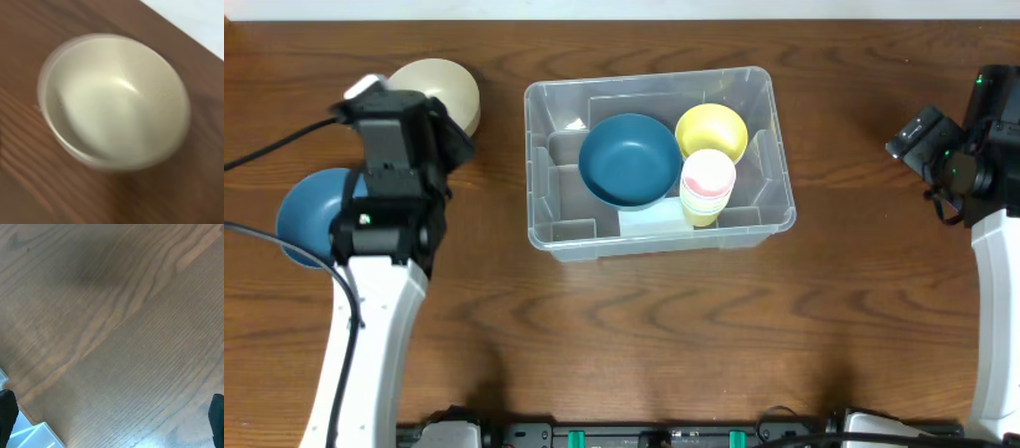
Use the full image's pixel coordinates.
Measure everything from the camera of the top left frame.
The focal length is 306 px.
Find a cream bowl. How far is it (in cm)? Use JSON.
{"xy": [112, 102], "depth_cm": 41.5}
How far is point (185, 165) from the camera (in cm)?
40.7
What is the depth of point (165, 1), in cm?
49.1
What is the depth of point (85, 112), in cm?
39.6
